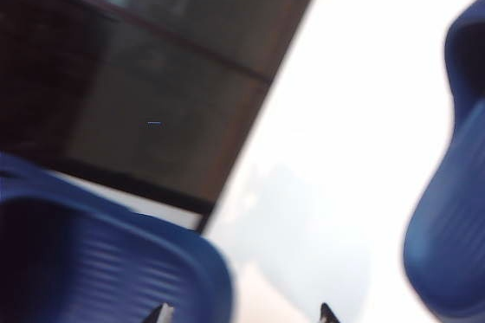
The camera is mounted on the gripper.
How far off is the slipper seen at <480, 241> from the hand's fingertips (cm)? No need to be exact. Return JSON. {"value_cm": 17}
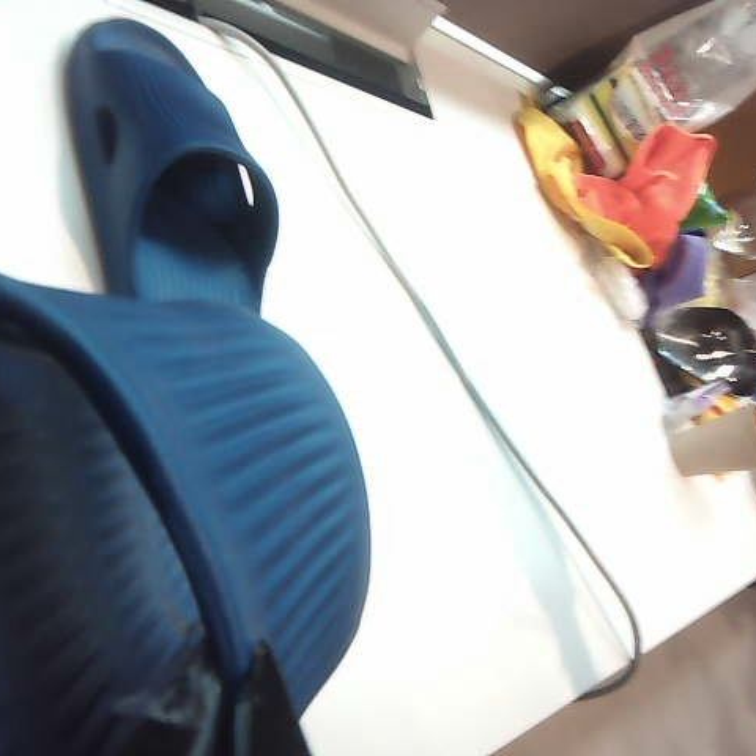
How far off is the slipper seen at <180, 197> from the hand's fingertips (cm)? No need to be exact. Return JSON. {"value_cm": 40}
